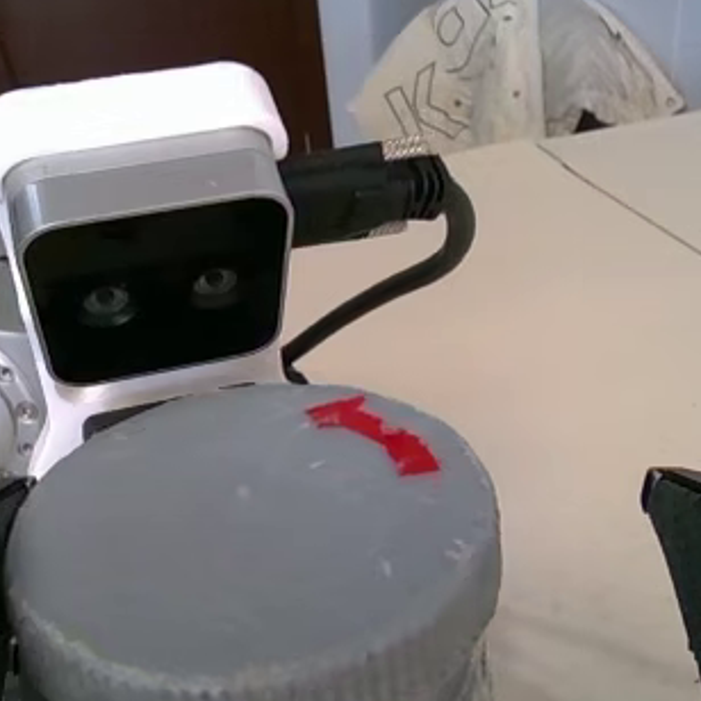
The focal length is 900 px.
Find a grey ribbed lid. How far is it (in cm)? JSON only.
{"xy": [249, 576], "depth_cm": 8.0}
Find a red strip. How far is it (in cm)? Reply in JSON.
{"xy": [349, 413], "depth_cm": 10.0}
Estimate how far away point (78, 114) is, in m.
0.130
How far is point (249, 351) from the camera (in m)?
0.162
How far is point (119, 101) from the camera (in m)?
0.132
